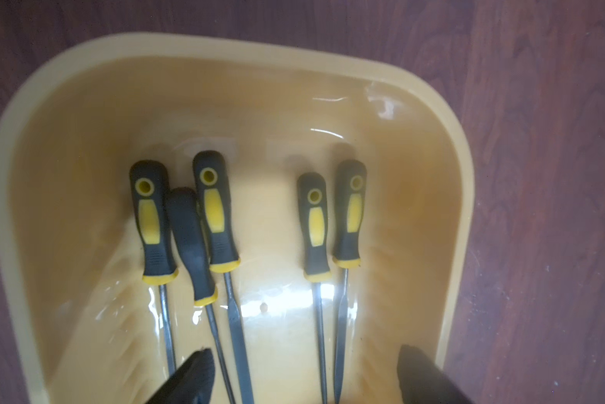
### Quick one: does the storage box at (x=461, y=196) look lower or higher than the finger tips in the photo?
Higher.

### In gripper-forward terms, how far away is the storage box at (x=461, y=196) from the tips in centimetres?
About 3.6 cm.

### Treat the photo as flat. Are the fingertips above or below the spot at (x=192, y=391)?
Above.

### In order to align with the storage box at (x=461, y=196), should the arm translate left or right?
Right.

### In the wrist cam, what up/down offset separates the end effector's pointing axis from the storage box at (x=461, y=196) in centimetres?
4.4 cm up.

